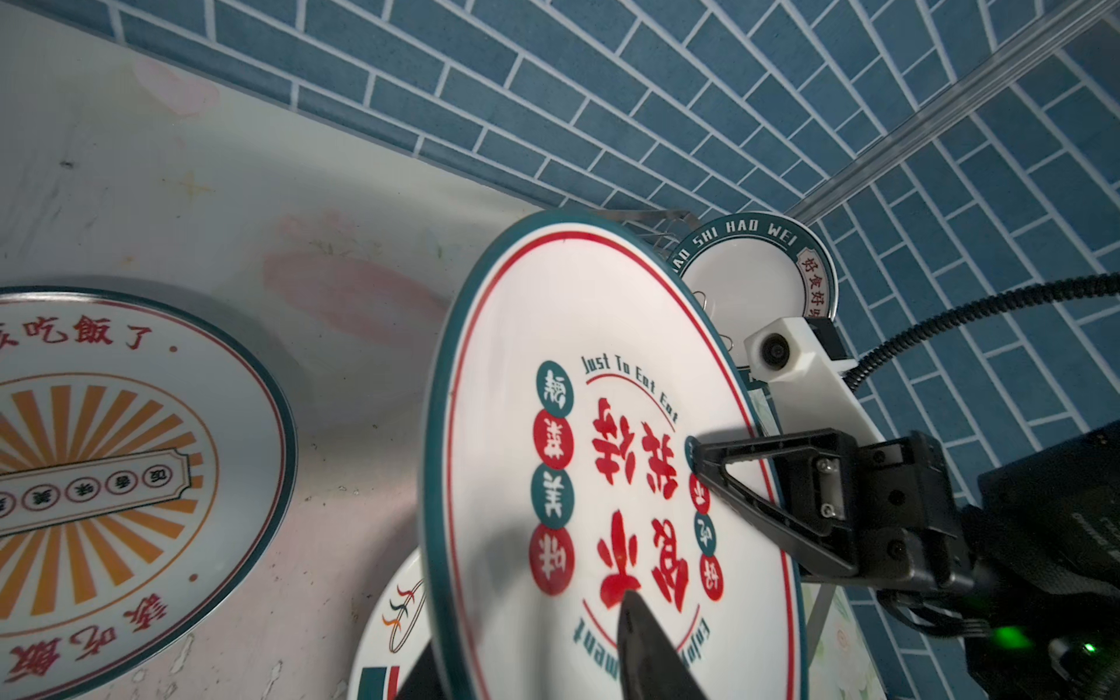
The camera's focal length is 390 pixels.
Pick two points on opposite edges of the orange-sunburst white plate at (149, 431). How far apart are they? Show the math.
Actual span ≈ 17.1 cm
Edge pixels: (147, 301), (147, 657)
Apparent span = 657 − 301 = 356 px
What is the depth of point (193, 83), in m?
0.330
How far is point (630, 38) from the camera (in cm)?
41.0
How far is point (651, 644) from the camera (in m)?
0.075
